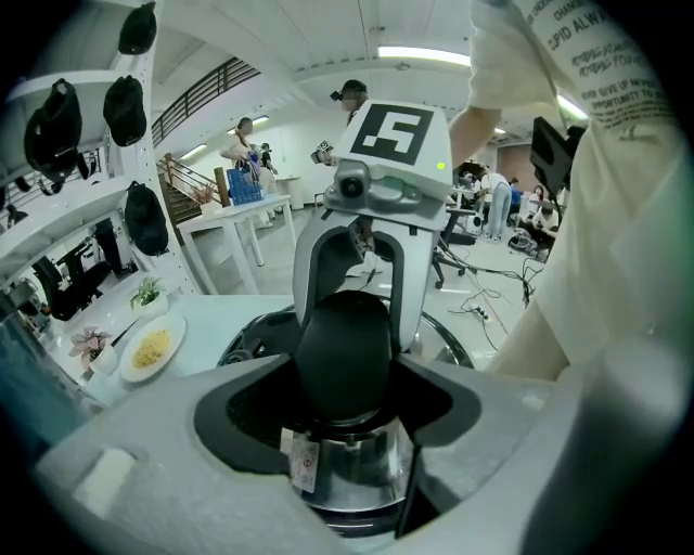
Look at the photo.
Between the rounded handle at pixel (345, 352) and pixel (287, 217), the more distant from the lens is pixel (287, 217).
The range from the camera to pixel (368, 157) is 104mm.
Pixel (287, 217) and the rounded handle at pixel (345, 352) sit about 1663mm from each other.
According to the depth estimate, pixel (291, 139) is 3135mm from the camera.
